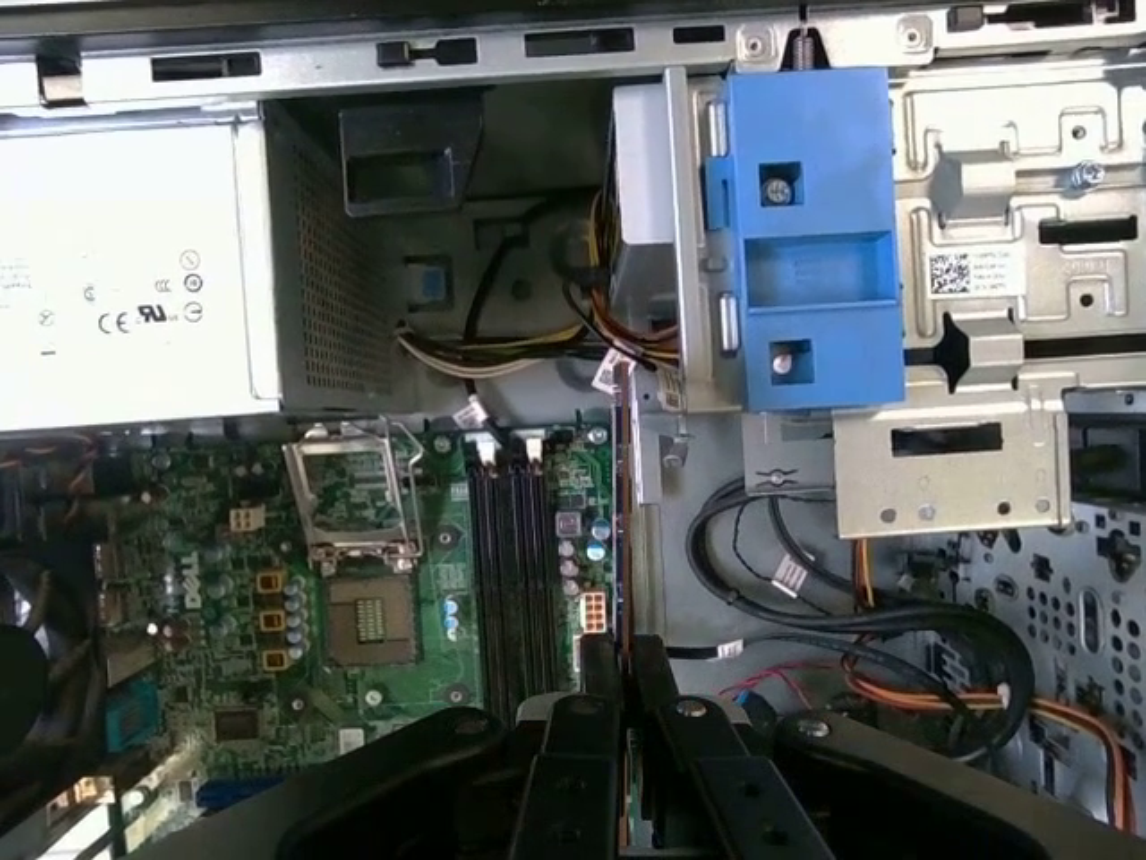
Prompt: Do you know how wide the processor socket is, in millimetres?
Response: 41mm

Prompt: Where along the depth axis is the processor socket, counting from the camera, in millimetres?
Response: 329mm

